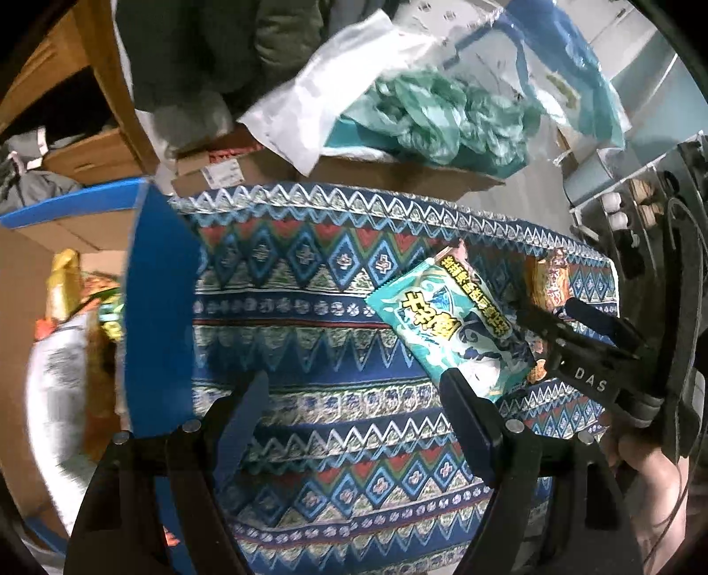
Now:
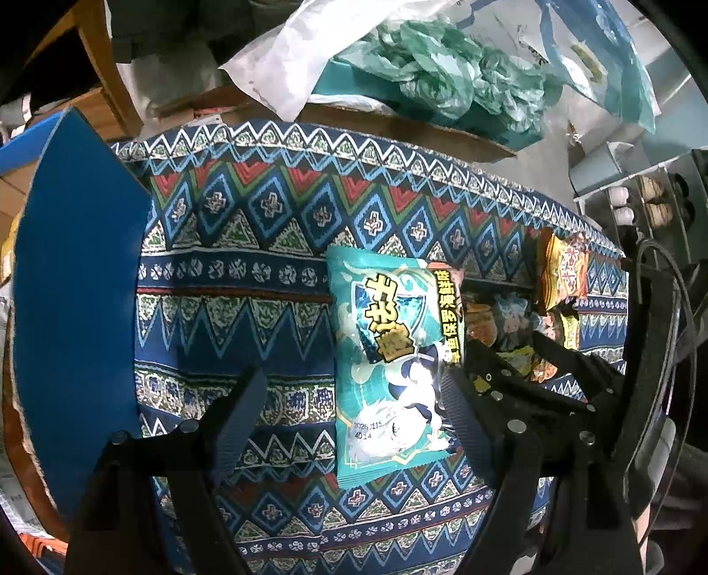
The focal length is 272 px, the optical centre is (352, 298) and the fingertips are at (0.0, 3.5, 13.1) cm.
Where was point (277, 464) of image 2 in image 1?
[316, 456]
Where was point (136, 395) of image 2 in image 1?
[194, 407]
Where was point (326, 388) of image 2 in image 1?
[354, 393]
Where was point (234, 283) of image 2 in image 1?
[281, 316]
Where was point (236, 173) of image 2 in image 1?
[275, 229]
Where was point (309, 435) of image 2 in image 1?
[342, 431]
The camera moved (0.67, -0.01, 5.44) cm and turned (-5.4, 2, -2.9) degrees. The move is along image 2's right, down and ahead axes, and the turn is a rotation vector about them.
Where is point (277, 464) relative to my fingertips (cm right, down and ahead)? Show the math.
In image 1: (316, 456)
Lens distortion: too large to triangulate
Estimated depth ≈ 14.8 cm
Right of the camera ≈ -4.9 cm
Down from the camera ≈ 10.8 cm
Offset = (right, down, depth) − fingertips = (-4.9, 10.8, 14.8) − (0.0, 3.5, 13.1) = (-4.9, 7.3, 1.7) cm
Would the fingertips close on that exact spot? no
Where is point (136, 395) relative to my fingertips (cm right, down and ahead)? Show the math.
In image 1: (194, 407)
Lens distortion: too large to triangulate
Estimated depth ≈ 13.5 cm
Right of the camera ≈ -14.9 cm
Down from the camera ≈ 6.7 cm
Offset = (right, down, depth) − fingertips = (-14.9, 6.7, 13.5) − (0.0, 3.5, 13.1) = (-14.9, 3.2, 0.4) cm
Would the fingertips close on that exact spot? no
